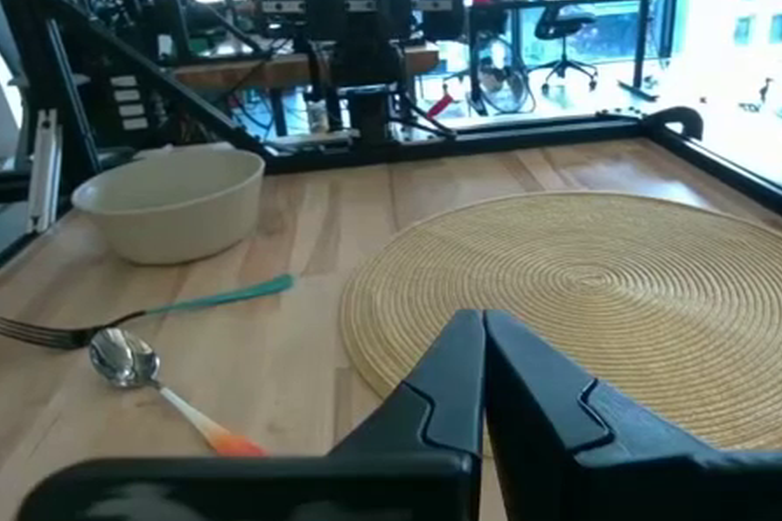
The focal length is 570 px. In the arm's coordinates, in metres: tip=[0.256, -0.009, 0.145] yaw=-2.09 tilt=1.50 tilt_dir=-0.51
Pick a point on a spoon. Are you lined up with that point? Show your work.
Spoon: at (123, 357)
Where the gripper would land if it went straight down: below the image
Gap right in the image ≈ -0.231 m
Gap up in the image ≈ 0.207 m
Image right, in the arm's axes = (cos(yaw), sin(yaw)) = (cos(-2.09), sin(-2.09)) = (-0.496, -0.868)
Image up, in the arm's axes = (-sin(yaw), cos(yaw)) = (0.868, -0.496)
Move = gap right · image right + gap up · image up = -0.231 · (-0.496, -0.868) + 0.207 · (0.868, -0.496) = (0.294, 0.098) m
New position = tip + move = (0.256, -0.009) + (0.294, 0.098) = (0.550, 0.089) m
Distance to move = √(0.294² + 0.098²) = 0.310 m
Lined up (within 0.02 m)? 0.310 ≥ 0.02, so no
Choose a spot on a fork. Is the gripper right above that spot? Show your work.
Fork: at (46, 336)
Where the gripper would land if it went straight down: below the image
Gap right in the image ≈ -0.320 m
Gap up in the image ≈ 0.256 m
Image right, in the arm's axes = (cos(yaw), sin(yaw)) = (cos(-2.09), sin(-2.09)) = (-0.496, -0.868)
Image up, in the arm's axes = (-sin(yaw), cos(yaw)) = (0.868, -0.496)
Move = gap right · image right + gap up · image up = -0.320 · (-0.496, -0.868) + 0.256 · (0.868, -0.496) = (0.381, 0.151) m
New position = tip + move = (0.256, -0.009) + (0.381, 0.151) = (0.637, 0.142) m
Distance to move = √(0.381² + 0.151²) = 0.410 m
Lined up (within 0.02 m)? 0.410 ≥ 0.02, so no
